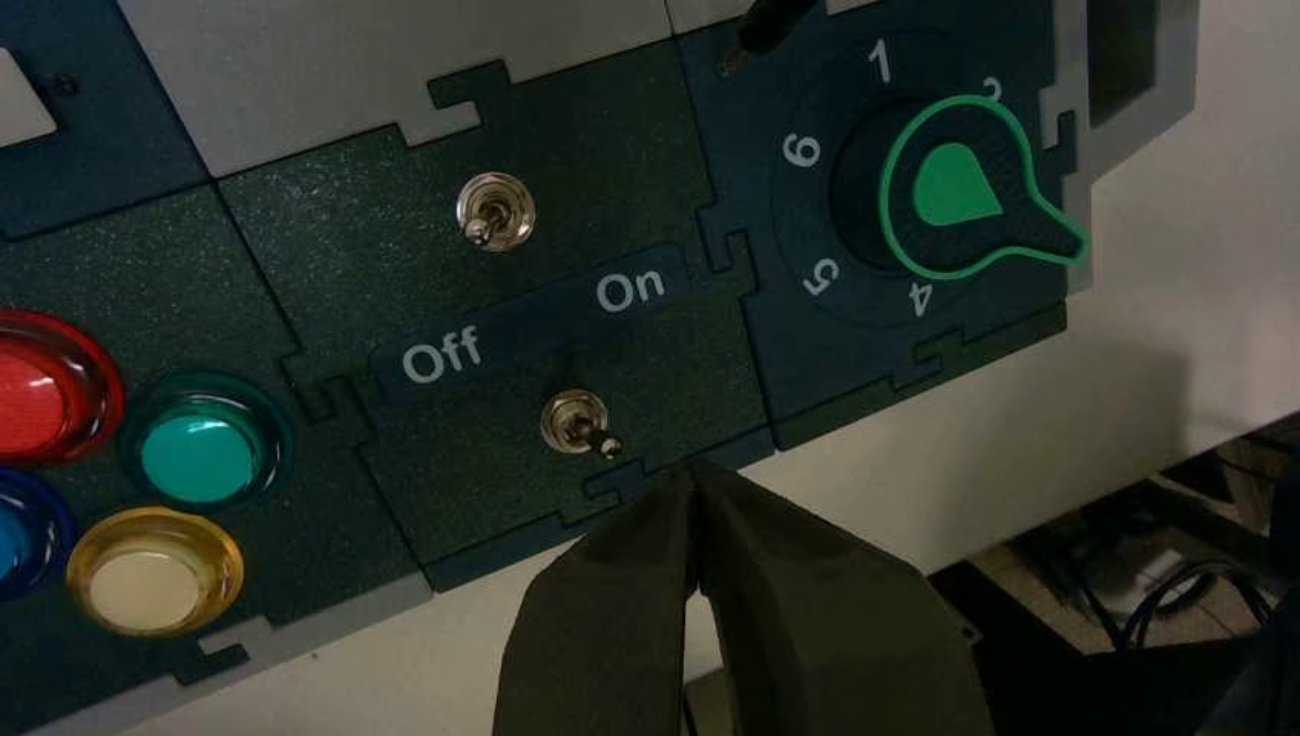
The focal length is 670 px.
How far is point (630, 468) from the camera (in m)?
0.176
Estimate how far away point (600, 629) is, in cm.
7.3
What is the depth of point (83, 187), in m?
0.125
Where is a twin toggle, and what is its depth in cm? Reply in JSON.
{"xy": [494, 210], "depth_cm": 14.7}
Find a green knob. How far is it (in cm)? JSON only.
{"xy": [958, 186], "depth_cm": 15.2}
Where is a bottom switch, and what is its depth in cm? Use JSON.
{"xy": [574, 427], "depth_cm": 16.2}
